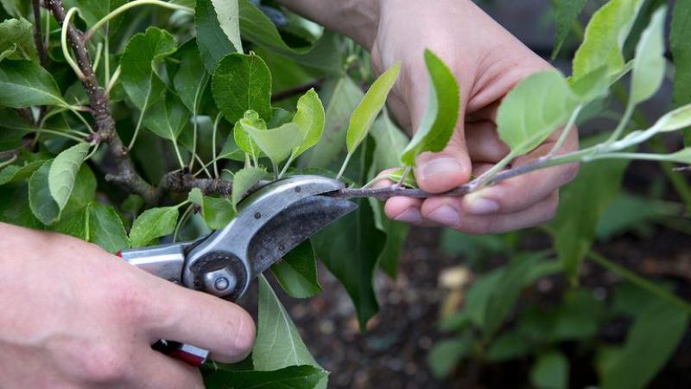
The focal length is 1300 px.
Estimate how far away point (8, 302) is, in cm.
65.9
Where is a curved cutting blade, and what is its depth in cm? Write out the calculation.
Pixel: (294, 228)
Edges: (250, 258), (345, 200)
Apparent size = √((345 - 250)² + (258 - 200)²) = 111 px
True size ≈ 6.2 cm
Depth = focal length · true size / apparent size = 1300 · 6.2 / 111 = 72.6 cm
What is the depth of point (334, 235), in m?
0.93
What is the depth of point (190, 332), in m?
0.68
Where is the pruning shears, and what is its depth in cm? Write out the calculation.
Pixel: (244, 245)
Edges: (153, 347), (339, 181)
Apparent size = √((339 - 153)² + (347 - 181)²) = 249 px
True size ≈ 13.6 cm
Depth = focal length · true size / apparent size = 1300 · 13.6 / 249 = 71.0 cm
